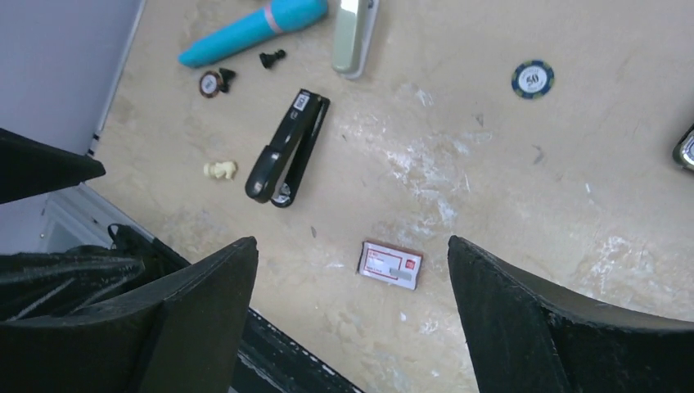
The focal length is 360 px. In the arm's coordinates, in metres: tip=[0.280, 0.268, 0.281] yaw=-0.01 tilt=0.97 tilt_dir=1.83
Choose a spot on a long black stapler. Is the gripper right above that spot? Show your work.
Long black stapler: pixel (276, 176)
Spot straight below the gripper: (438, 249)
Error right in the picture ≈ -0.177 m
Error up in the picture ≈ 0.085 m
Picture right, in the arm's axes = (cos(yaw), sin(yaw)) = (cos(-0.01), sin(-0.01)) = (1.000, -0.010)
Picture up, in the arm's axes = (-sin(yaw), cos(yaw)) = (0.010, 1.000)
Move = error right * picture right + error up * picture up = -0.177 * (1.000, -0.010) + 0.085 * (0.010, 1.000) = (-0.176, 0.087) m
New position = tip + move = (0.280, 0.268) + (-0.176, 0.087) = (0.104, 0.355) m
Distance to move = sqrt((-0.176)^2 + 0.087^2) = 0.196 m
Lined up (within 0.02 m)? 0.196 >= 0.02, so no
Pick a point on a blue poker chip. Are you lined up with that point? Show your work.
Blue poker chip: pixel (534, 74)
Spot straight below the gripper: (438, 249)
Error right in the picture ≈ 0.105 m
Error up in the picture ≈ 0.180 m
Picture right, in the arm's axes = (cos(yaw), sin(yaw)) = (cos(-0.01), sin(-0.01)) = (1.000, -0.010)
Picture up, in the arm's axes = (-sin(yaw), cos(yaw)) = (0.010, 1.000)
Move = error right * picture right + error up * picture up = 0.105 * (1.000, -0.010) + 0.180 * (0.010, 1.000) = (0.107, 0.179) m
New position = tip + move = (0.280, 0.268) + (0.107, 0.179) = (0.387, 0.447) m
Distance to move = sqrt(0.107^2 + 0.179^2) = 0.209 m
Lined up (within 0.02 m)? 0.209 >= 0.02, so no
